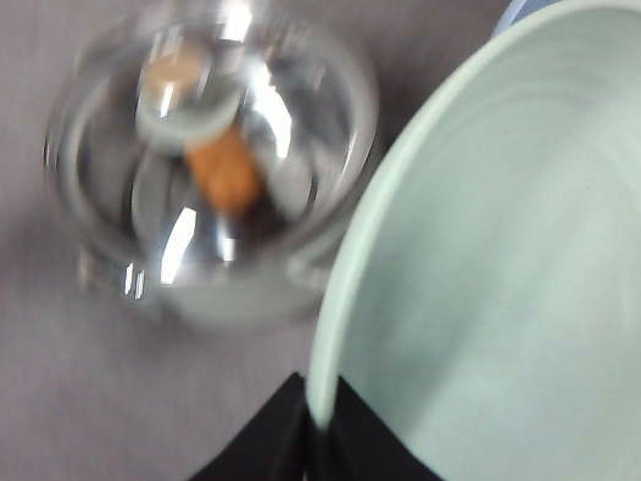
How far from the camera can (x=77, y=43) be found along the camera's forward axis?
2.091 ft

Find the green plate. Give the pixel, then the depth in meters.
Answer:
(523, 285), 0.172 meters

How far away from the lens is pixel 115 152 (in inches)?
16.93

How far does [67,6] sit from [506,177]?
0.672 m

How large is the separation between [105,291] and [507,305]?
421 mm

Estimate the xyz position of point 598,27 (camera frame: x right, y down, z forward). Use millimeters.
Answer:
(74, -56, 149)

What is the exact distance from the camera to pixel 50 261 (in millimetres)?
524

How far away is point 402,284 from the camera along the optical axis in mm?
144

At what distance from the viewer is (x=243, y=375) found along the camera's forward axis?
45.4 cm

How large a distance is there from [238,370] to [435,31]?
0.392m

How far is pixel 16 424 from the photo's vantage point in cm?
46.3

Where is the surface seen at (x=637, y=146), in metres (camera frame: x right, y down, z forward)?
(0.104, -0.031, 0.184)

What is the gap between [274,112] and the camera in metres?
0.458

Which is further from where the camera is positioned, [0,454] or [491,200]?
[0,454]

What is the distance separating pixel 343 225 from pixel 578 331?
0.203m

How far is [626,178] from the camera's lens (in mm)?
186

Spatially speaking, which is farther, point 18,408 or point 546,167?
point 18,408

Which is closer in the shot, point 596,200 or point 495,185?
point 495,185
